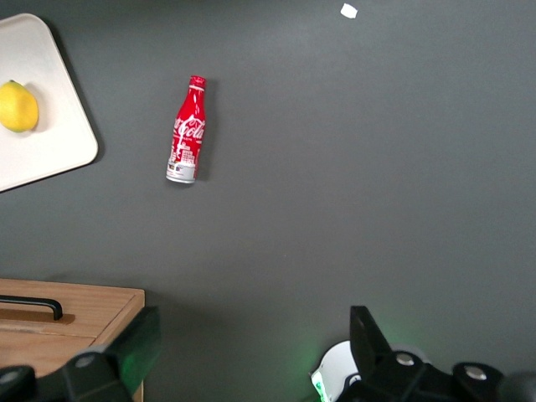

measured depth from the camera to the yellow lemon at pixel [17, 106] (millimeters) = 516
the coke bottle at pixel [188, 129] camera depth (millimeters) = 539
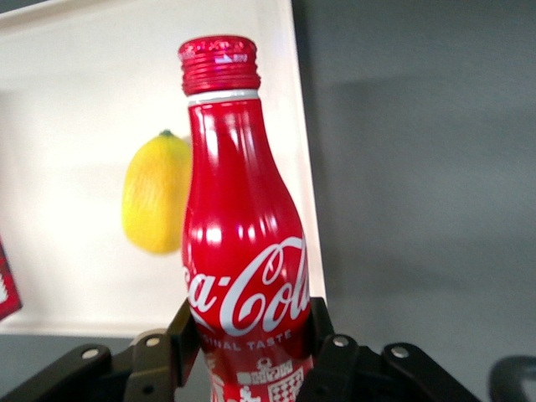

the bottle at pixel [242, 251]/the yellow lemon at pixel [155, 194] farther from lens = yellow lemon
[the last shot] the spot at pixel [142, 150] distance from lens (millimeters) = 191
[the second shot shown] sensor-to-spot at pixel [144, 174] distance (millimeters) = 186
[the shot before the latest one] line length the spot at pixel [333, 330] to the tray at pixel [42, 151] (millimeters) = 641
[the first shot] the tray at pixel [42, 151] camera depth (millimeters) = 562
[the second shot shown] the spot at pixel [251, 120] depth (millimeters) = 106
